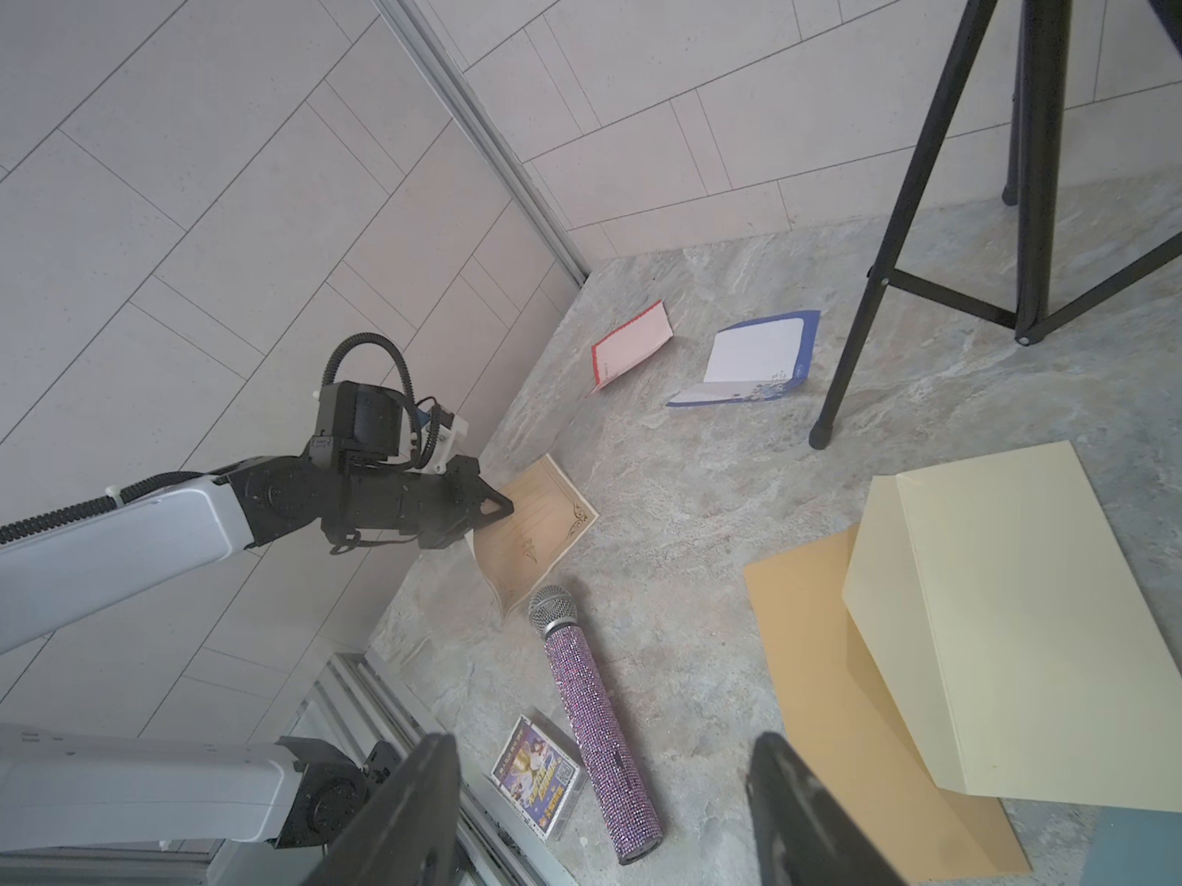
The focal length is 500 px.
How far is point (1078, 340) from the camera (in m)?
0.396
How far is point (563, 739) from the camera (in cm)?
47.2
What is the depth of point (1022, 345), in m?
0.418
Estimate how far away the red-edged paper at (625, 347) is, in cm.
71.0
